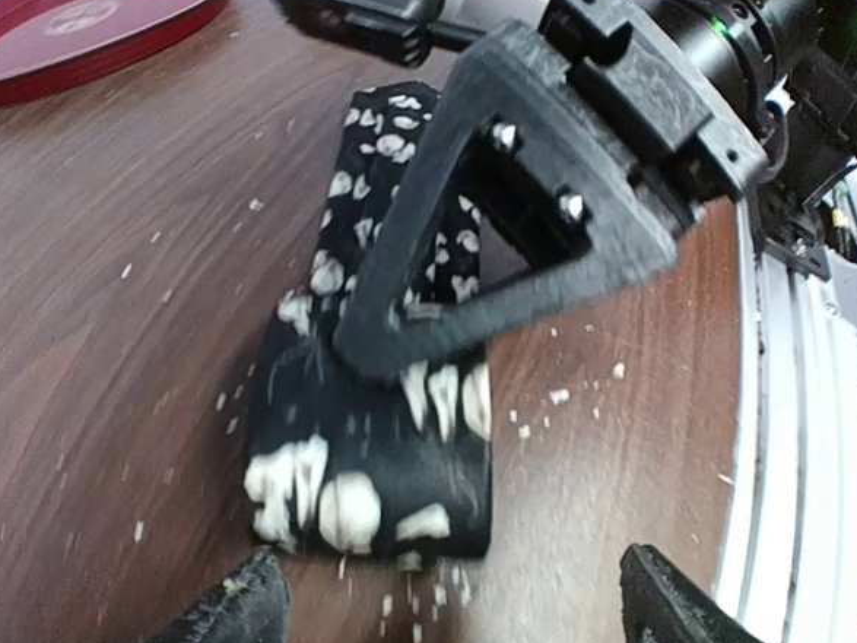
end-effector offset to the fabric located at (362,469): 2.3 cm left, 0.2 cm up, 3.0 cm forward
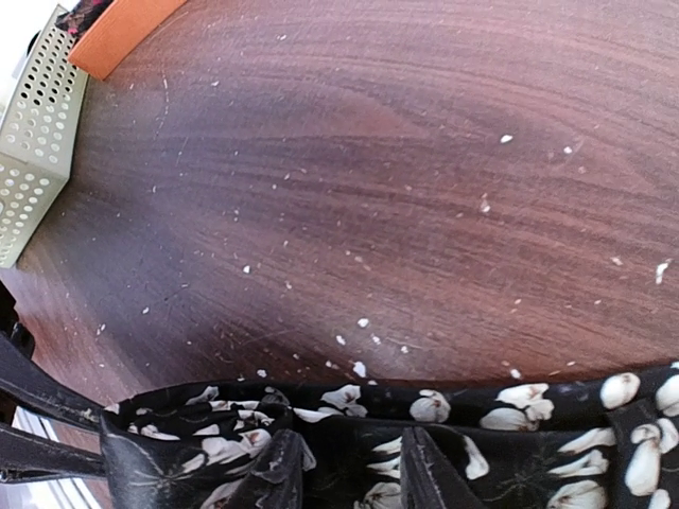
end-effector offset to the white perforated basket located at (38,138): 27.1 cm left, 9.0 cm up, 18.5 cm forward
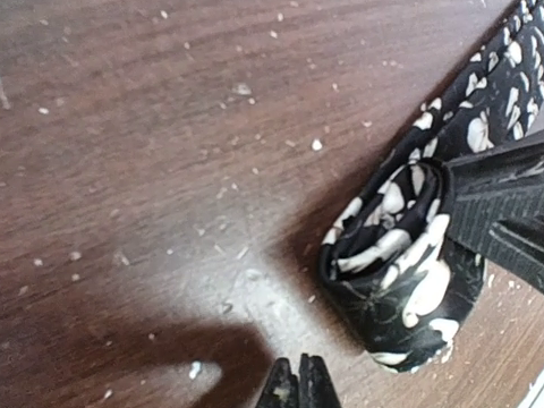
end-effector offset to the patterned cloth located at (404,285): 2.7 cm right, 2.2 cm up, 1.0 cm forward
